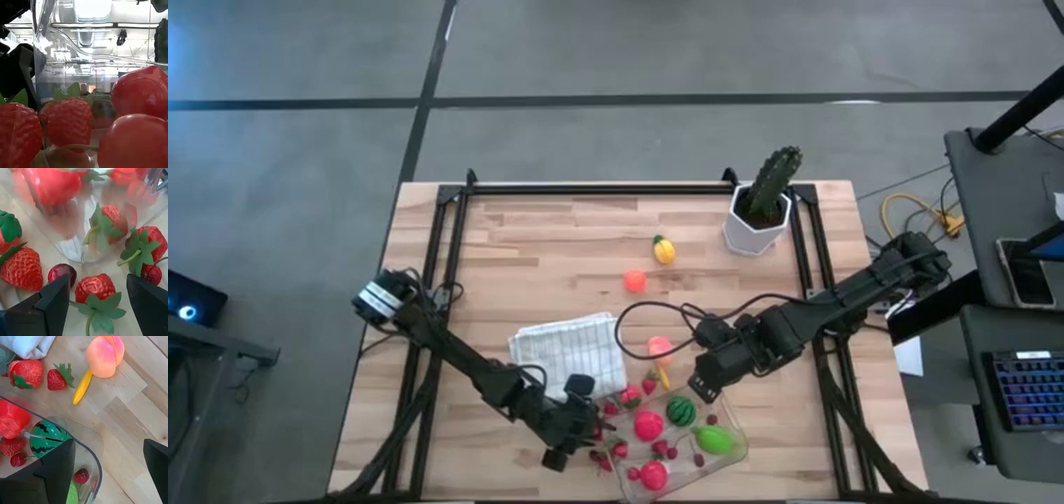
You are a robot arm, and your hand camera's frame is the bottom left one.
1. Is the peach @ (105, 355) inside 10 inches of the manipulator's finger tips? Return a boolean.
true
